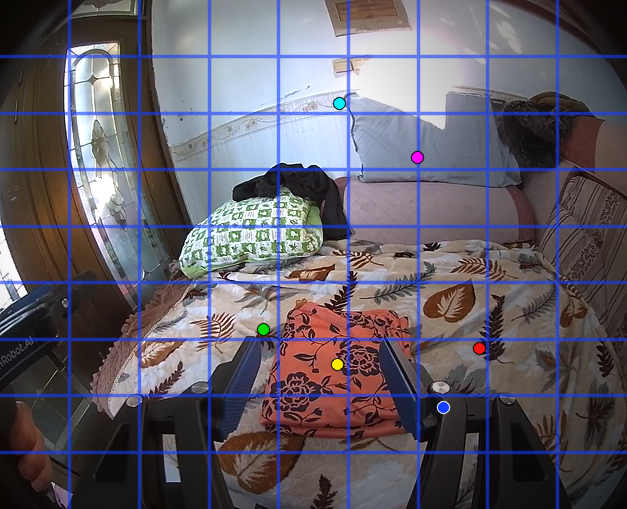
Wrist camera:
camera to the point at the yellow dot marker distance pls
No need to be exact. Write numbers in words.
thirty-eight centimetres
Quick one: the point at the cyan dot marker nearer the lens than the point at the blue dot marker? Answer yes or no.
no
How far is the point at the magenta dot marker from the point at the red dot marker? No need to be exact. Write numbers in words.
sixty-six centimetres
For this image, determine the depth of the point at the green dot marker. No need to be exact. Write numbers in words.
fifty-four centimetres
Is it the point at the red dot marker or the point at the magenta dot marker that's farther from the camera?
the point at the magenta dot marker
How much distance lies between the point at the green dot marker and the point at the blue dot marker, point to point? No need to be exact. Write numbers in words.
fifty-one centimetres
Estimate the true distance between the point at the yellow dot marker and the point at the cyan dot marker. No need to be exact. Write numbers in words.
ninety-six centimetres
